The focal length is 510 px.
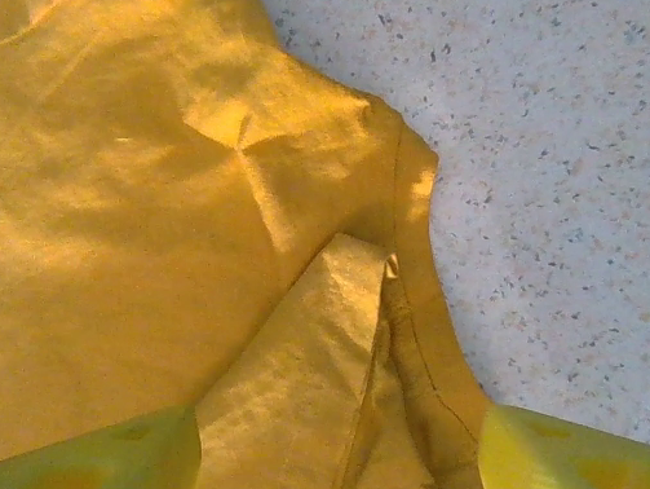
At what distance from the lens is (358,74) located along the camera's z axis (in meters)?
0.213

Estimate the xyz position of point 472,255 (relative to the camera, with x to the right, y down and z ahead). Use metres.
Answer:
(0.062, 0.005, 0.212)

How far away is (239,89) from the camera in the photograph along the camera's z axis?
0.696 ft

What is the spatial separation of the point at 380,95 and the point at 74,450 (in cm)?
17.7

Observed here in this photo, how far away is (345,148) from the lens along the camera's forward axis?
208 millimetres

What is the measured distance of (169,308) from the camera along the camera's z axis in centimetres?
21.9

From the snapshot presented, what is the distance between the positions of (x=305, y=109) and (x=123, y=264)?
0.103m

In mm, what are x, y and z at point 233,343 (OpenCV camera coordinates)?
(-39, 42, 218)

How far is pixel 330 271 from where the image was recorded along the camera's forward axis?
0.205 metres

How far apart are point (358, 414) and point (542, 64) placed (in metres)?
0.163

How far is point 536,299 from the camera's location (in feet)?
0.693

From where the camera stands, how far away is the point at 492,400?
21.4 cm

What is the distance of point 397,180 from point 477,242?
43 mm

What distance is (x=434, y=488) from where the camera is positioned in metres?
0.208

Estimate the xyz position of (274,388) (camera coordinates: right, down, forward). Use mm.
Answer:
(-21, 59, 207)

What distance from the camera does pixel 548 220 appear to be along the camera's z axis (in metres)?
0.210

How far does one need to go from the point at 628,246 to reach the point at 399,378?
0.362 ft

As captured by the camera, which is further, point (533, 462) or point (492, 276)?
point (492, 276)

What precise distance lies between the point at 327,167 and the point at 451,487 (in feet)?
0.475

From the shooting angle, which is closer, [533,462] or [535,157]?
[533,462]

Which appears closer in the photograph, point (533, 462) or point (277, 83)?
point (533, 462)
